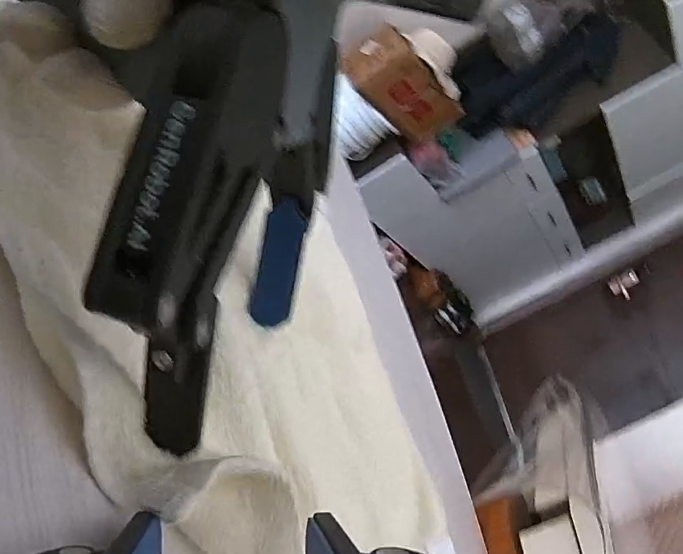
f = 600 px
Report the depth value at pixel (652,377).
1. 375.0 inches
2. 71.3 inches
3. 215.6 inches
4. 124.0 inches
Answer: 4
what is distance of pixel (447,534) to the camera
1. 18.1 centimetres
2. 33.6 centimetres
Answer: 2
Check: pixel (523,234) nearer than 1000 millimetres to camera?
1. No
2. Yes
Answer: 1
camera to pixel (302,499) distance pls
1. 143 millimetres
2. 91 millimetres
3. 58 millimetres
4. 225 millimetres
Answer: 4
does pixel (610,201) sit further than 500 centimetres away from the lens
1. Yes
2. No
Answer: 2
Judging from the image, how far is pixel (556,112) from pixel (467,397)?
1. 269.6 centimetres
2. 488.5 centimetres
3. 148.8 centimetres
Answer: 3
